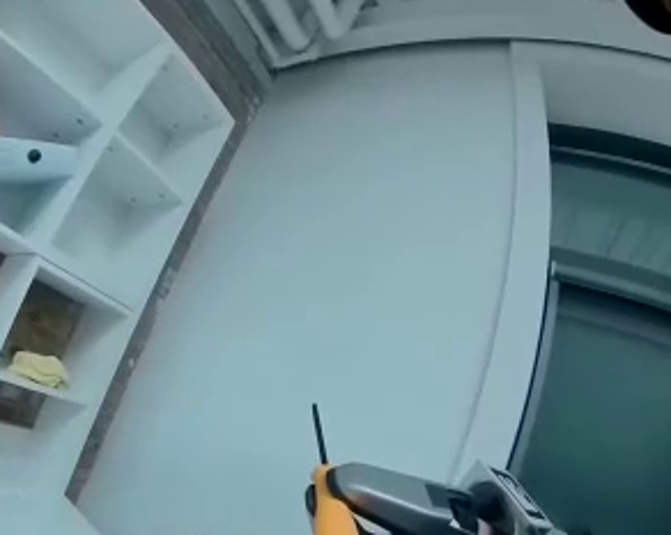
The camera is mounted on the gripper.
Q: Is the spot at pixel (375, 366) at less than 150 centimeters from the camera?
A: Yes.
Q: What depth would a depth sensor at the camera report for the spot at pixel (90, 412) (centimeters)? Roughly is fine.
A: 62 centimeters.
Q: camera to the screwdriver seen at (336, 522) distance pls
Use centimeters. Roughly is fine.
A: 16 centimeters.
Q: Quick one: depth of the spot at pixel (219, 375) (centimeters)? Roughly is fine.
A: 97 centimeters.
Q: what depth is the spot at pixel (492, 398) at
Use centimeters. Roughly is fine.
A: 75 centimeters.
